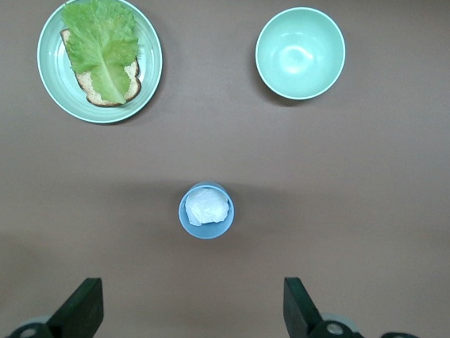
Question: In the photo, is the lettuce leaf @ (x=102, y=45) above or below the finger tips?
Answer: Above.

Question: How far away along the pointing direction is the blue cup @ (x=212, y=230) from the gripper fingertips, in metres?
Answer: Approx. 0.308 m.

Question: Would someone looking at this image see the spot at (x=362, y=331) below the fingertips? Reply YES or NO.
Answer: YES.

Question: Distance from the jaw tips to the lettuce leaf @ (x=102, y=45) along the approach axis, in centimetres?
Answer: Approx. 33.0 cm.

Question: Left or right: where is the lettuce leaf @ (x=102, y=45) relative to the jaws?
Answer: Left.

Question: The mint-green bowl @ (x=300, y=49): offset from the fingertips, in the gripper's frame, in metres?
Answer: Right: 0.150 m, up: 0.223 m and forward: 0.352 m.

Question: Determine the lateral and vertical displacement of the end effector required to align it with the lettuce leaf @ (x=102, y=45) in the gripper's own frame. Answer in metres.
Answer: Left: 0.162 m and up: 0.223 m.

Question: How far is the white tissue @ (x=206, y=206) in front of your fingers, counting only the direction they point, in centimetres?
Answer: Approx. 31.7 cm.

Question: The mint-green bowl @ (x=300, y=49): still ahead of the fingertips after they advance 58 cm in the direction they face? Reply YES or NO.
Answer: NO.

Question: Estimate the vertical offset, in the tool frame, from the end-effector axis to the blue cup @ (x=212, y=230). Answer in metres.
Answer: Down: 0.061 m.

